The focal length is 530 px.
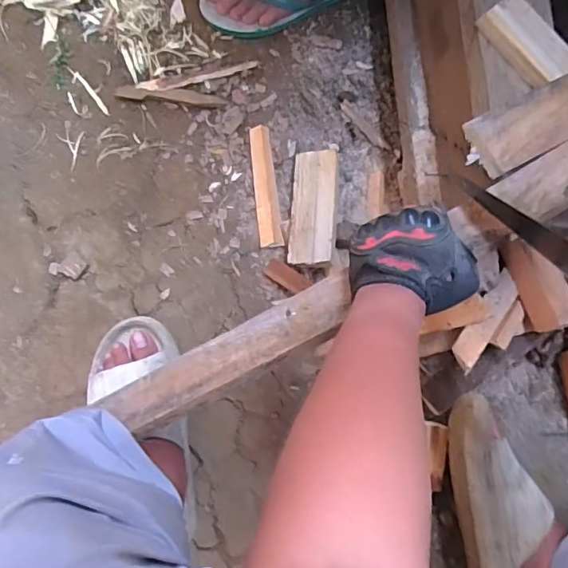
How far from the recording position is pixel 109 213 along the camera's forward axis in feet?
2.496

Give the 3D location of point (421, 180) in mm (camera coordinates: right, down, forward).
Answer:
(171, -128, 655)

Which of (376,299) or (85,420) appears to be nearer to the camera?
(376,299)

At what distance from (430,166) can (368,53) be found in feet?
0.845

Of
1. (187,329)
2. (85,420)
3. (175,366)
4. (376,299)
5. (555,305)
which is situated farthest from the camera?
(187,329)

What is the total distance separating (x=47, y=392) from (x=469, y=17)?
0.693 metres

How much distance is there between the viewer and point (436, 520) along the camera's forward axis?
685 mm

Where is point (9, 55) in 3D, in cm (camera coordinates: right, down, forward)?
(-41.2, -34.2, 79.0)

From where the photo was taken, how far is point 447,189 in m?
0.656

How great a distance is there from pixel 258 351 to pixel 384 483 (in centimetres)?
23.8

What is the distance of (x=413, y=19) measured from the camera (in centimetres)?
71.6

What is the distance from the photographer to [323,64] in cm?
79.5

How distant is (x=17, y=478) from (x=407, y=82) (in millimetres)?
640

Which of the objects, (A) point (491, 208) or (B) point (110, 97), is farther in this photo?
(B) point (110, 97)

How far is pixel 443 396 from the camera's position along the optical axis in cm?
67.6

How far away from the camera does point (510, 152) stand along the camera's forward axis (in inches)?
20.02

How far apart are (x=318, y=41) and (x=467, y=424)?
1.910 feet

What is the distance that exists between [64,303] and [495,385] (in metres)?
0.602

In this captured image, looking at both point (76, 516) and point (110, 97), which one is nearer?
point (76, 516)

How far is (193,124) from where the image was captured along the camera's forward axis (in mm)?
783

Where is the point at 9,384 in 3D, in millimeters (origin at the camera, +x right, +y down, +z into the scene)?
(-373, 137, 716)

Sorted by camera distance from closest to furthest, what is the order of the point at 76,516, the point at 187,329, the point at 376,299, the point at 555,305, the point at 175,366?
the point at 76,516 → the point at 376,299 → the point at 175,366 → the point at 555,305 → the point at 187,329

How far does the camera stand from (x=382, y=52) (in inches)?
32.01
